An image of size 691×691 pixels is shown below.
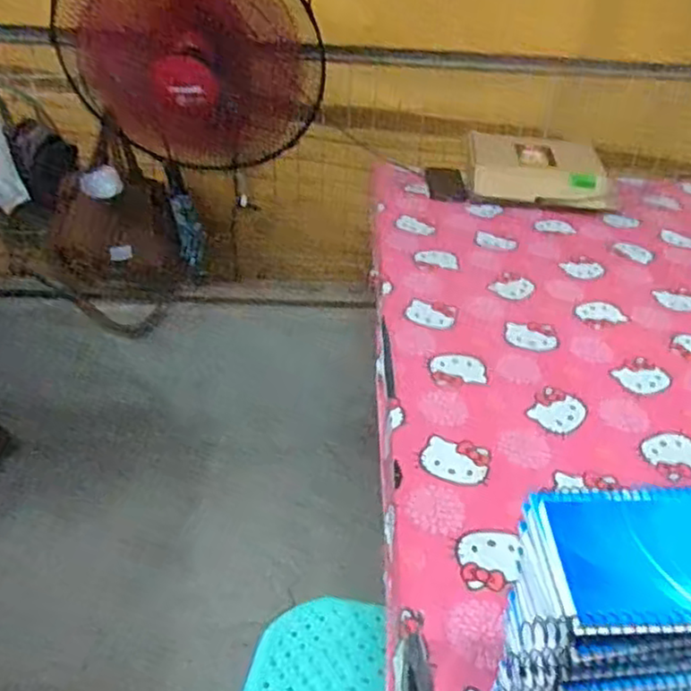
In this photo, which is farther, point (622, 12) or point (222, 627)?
point (622, 12)

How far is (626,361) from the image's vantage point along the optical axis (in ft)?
3.189

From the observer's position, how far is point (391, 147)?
1650mm

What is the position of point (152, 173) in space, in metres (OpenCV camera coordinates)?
(-0.437, -0.389, 1.623)

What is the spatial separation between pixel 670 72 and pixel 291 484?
4.526ft

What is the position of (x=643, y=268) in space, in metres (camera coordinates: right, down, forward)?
(0.537, -0.138, 1.222)

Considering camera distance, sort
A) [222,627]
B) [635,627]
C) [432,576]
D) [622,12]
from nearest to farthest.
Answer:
[635,627] → [432,576] → [222,627] → [622,12]

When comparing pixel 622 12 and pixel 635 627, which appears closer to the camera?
pixel 635 627

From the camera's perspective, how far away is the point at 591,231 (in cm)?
136.0

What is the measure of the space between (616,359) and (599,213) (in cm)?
54.2

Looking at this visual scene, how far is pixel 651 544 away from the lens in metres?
0.363

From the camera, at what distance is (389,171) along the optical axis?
153.9 centimetres

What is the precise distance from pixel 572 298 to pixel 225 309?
1.062 meters

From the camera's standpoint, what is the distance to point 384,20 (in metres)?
1.737

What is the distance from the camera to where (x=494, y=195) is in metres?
1.433

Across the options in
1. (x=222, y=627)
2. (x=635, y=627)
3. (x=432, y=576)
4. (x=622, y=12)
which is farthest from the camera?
(x=622, y=12)

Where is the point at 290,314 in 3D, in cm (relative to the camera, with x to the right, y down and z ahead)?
(-15.0, -8.1, 192.0)

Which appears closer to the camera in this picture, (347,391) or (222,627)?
(222,627)

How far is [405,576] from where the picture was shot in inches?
25.92

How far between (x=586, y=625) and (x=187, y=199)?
154.3 centimetres

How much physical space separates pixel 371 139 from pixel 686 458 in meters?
1.085

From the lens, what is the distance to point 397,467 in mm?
775

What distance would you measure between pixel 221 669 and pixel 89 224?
106.3 centimetres
